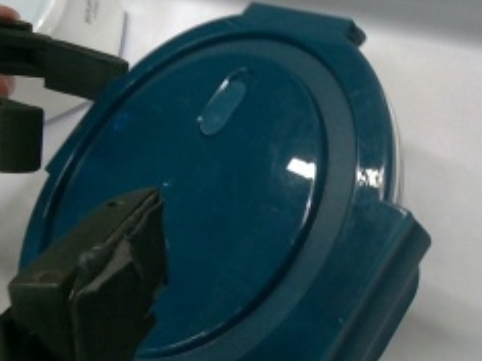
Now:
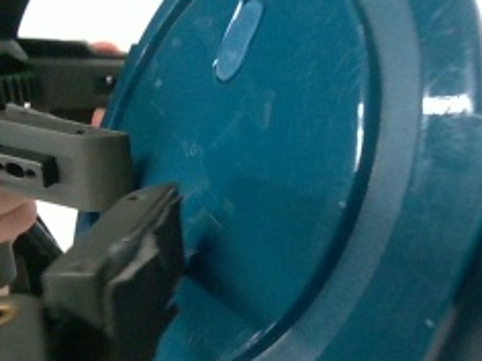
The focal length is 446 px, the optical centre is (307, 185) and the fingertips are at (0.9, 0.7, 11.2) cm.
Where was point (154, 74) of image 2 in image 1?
[135, 111]
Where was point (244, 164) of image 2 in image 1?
[218, 203]
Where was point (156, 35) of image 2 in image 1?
[140, 78]
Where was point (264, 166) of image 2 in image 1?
[235, 207]
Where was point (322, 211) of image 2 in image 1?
[277, 245]
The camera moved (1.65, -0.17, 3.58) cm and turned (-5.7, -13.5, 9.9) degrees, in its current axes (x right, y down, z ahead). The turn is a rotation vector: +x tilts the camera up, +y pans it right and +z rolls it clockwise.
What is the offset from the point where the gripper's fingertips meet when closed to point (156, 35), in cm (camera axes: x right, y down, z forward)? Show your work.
In image 1: (140, 78)
Lens distortion: small
With the camera's turn undone = (140, 78) rotated by (5.7, 13.5, -9.9) degrees = (230, 59)
Disparity in x = 230 - 156 = 74 px
Pixels from centre = 230 - 307 = -77 px
Depth = (focal length · move right - pixels from centre · move ahead) / disparity = (446 · 1.65 - (-77) · 3.58) / 74 = (735.9 - (-275.66)) / 74 = 1011.56 / 74 = 13.7 cm
Right of the camera = (x - centre x) · depth / focal length = (156 - 307) · 13.7 / 446 = -4.6 cm
Down from the camera = (y - centre y) · depth / focal length = (35 - 185) · 13.7 / 446 = -4.6 cm
Offset = (right, down, depth) - fingertips = (-4.6, -4.6, 13.7) - (0.9, 0.7, 11.2) = (-5.5, -5.3, 2.5) cm
Would closing now pinch that exact spot? no
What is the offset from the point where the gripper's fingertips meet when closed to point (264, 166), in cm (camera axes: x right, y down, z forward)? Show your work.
In image 1: (235, 207)
Lens distortion: small
With the camera's turn undone = (235, 207) rotated by (5.7, 13.5, -9.9) degrees = (341, 165)
Disparity in x = 341 - 264 = 77 px
Pixels from centre = 341 - 307 = 34 px
Depth = (focal length · move right - pixels from centre · move ahead) / disparity = (446 · 1.65 - 34 · 3.58) / 77 = (735.9 - 121.72) / 77 = 614.18 / 77 = 8.0 cm
Right of the camera = (x - centre x) · depth / focal length = (264 - 307) · 8.0 / 446 = -0.8 cm
Down from the camera = (y - centre y) · depth / focal length = (166 - 185) · 8.0 / 446 = -0.3 cm
Offset = (right, down, depth) - fingertips = (-0.8, -0.3, 8.0) - (0.9, 0.7, 11.2) = (-1.7, -1.0, -3.2) cm
Would closing now pinch that exact spot? no
